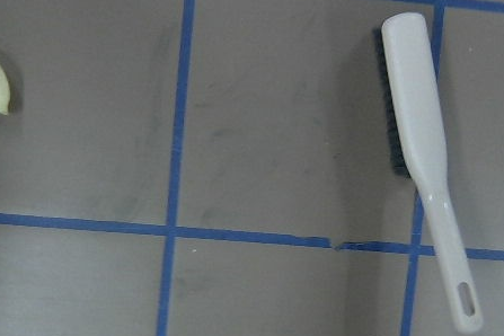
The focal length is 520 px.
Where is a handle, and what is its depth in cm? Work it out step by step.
Location: (451, 254)
Opposite edges: (435, 193), (471, 332)
Size in pixels = √((471 − 435)² + (332 − 193)²) = 144 px
Actual size ≈ 12.2 cm
Distance from the camera = focal length × actual size ÷ size in pixels = 520 × 12.2 ÷ 144 = 44.1 cm
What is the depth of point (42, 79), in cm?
48.0
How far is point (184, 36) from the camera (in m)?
0.486
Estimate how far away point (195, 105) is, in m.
0.491
